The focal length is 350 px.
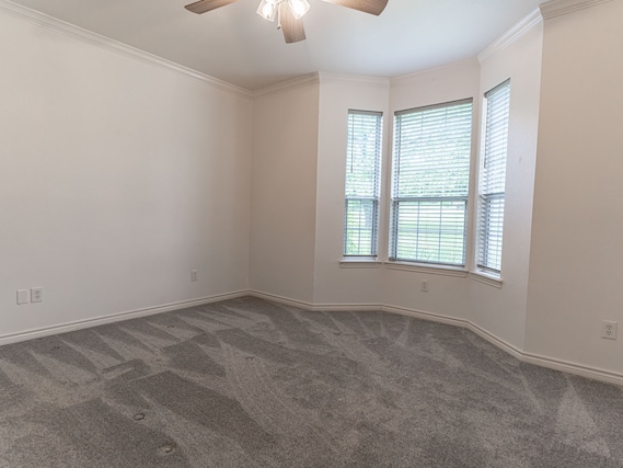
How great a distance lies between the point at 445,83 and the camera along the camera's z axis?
145 inches

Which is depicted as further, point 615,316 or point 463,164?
point 463,164

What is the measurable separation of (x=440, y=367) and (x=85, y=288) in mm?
3229

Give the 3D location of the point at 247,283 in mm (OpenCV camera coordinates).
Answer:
(-876, 683, 4832)

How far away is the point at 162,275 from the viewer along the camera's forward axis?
392 centimetres

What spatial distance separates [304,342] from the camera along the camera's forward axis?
311 centimetres

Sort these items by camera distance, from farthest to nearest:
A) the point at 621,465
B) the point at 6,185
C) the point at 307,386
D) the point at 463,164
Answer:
the point at 463,164
the point at 6,185
the point at 307,386
the point at 621,465

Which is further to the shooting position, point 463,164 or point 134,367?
point 463,164

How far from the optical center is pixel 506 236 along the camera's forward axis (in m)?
3.02

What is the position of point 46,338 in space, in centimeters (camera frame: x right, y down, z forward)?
(-228, 90, 304)

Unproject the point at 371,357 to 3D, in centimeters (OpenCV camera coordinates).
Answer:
(49, 100, 280)

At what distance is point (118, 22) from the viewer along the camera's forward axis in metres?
3.02

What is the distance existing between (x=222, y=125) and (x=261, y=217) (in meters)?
1.25

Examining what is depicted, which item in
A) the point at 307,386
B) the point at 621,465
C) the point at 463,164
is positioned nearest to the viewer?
the point at 621,465

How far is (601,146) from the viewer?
2427 mm

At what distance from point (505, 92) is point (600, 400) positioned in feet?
8.38

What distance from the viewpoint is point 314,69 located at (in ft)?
12.8

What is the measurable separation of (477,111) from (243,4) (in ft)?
7.87

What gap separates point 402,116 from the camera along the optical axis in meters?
4.02

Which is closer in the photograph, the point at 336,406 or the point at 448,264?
the point at 336,406

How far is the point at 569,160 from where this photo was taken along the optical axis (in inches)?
100

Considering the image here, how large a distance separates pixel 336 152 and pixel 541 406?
3.02 m

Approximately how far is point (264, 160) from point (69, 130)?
6.92 ft
